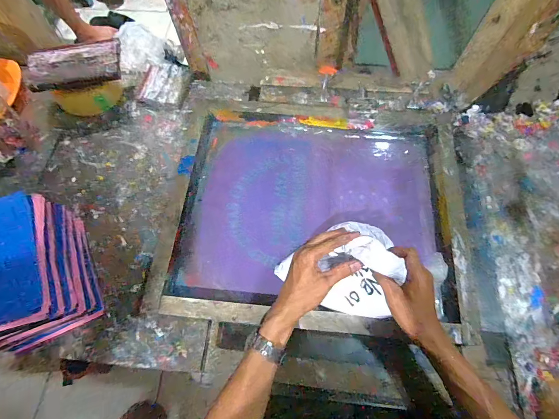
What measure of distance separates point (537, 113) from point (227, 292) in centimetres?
79.0

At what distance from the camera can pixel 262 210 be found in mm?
620

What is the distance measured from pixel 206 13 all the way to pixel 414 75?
50.7cm

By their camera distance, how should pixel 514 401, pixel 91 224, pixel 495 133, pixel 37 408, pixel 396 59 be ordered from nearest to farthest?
pixel 514 401, pixel 91 224, pixel 495 133, pixel 396 59, pixel 37 408

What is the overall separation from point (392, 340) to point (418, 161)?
14.63 inches

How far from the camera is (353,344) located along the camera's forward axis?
1.683 ft

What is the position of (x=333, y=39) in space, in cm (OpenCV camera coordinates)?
(12.4, -39.1, 69.2)

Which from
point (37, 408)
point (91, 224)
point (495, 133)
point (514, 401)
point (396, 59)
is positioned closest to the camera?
point (514, 401)

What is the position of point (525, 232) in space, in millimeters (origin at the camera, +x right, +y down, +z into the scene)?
(475, 44, 579)

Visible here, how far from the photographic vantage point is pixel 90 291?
51.6 centimetres

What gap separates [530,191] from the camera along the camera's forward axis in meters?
0.615

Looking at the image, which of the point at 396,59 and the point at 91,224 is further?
the point at 396,59

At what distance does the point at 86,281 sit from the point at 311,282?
391 mm

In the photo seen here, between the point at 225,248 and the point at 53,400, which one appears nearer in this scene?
the point at 225,248

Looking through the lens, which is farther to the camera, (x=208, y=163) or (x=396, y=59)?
(x=396, y=59)

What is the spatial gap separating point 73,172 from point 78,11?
1.526 metres

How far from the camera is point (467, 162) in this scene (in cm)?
64.9

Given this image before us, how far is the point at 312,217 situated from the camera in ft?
1.997

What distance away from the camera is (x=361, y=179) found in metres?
0.639

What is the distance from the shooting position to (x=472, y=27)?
0.740m

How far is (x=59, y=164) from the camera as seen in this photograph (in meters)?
0.664

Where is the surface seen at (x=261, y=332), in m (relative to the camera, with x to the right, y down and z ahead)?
(-0.025, 0.170, 0.413)

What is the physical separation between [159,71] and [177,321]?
0.573 metres
